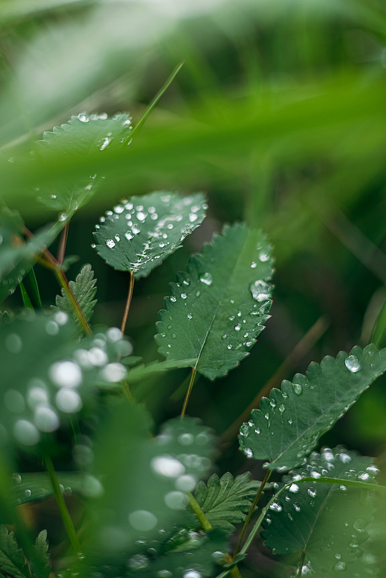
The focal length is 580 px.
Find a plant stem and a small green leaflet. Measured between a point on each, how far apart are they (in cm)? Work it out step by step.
Plant stem: at (62, 506), depth ≈ 11.9 cm
Small green leaflet: at (219, 302), depth ≈ 13.1 cm
Gap in the image plane ≈ 5.3 cm
Depth gap = 13.1 - 11.9 = 1.2 cm
Total distance = √(gap in the image plane² + depth gap²) = √(5.3² + 1.2²) = 5.4 cm
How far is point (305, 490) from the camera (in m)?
0.125
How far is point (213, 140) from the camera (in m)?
0.115
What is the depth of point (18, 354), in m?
0.096
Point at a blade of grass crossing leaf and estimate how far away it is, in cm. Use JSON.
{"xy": [156, 100], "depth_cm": 14.8}
